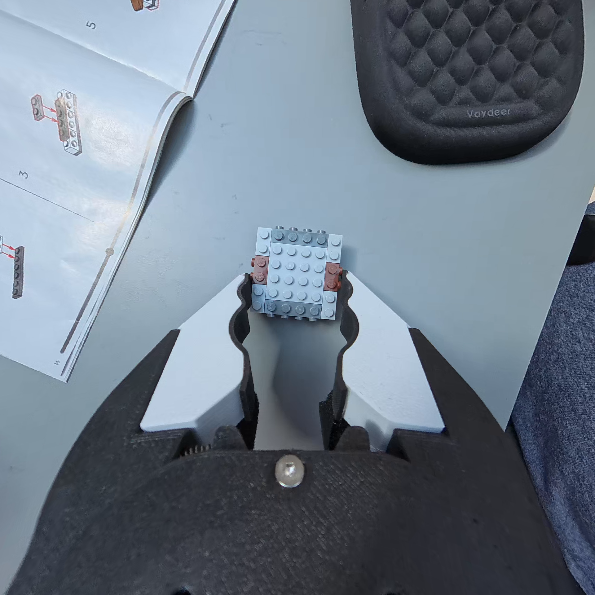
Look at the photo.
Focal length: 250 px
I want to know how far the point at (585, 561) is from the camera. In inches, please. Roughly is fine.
Around 6 in.
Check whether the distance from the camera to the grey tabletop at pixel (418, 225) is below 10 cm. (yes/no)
No
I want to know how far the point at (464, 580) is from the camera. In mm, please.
Maybe 38 mm.
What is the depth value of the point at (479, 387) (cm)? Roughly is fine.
Roughly 16 cm from the viewpoint.
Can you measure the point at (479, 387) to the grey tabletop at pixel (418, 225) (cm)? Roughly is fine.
They're about 11 cm apart.
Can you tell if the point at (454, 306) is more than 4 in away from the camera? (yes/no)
Yes
